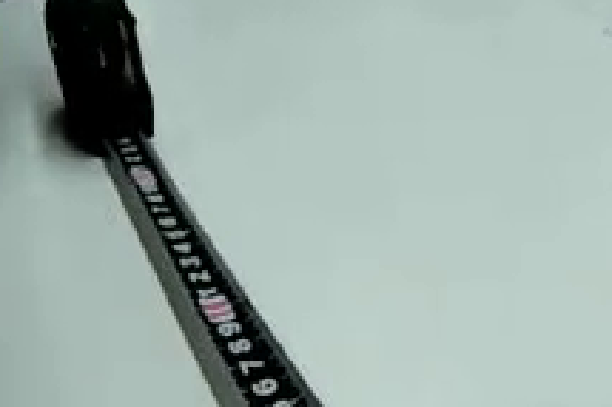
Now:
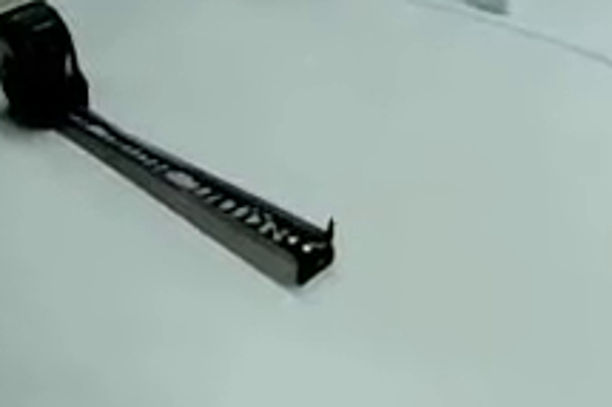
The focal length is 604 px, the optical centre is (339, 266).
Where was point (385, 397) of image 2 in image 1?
out of view
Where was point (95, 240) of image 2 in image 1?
[86, 363]
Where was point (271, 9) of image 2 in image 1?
[431, 18]
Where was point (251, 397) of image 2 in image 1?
out of view
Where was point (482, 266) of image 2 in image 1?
out of view
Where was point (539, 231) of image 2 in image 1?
out of view
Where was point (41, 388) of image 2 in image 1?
out of view
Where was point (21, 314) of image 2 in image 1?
out of view
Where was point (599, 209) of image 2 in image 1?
out of view
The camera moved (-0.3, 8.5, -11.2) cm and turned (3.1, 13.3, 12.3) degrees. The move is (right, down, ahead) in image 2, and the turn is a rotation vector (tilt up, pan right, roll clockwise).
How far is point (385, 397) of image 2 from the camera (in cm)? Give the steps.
Match in image 1: out of view, so can't triangulate
Depth ≈ 22.7 cm
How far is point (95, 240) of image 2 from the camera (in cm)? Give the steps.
Match in image 1: (86, 363)
Lens distortion: too large to triangulate
Depth ≈ 29.5 cm
